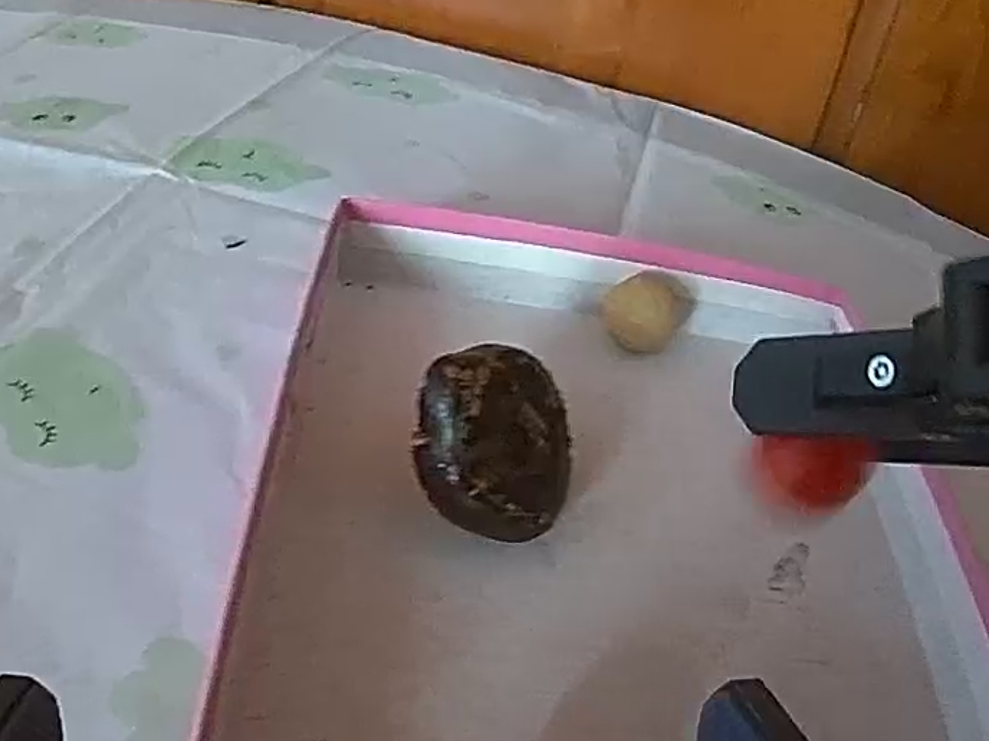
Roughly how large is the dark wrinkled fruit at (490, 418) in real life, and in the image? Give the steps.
True size ≈ 4.6 cm
Endpoints: (490, 343), (490, 537)
Size in pixels = 537 − 343 = 194 px
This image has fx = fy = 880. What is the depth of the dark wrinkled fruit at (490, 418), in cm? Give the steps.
Depth = focal length × true size ÷ size in pixels = 880 × 4.6 ÷ 194 = 20.9 cm
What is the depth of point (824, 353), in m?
0.14
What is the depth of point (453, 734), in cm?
18.2
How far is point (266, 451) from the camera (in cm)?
19.6
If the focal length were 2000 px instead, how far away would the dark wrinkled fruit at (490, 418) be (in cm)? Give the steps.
Depth = focal length × true size ÷ size in pixels = 2000 × 4.6 ÷ 194 = 47.4 cm
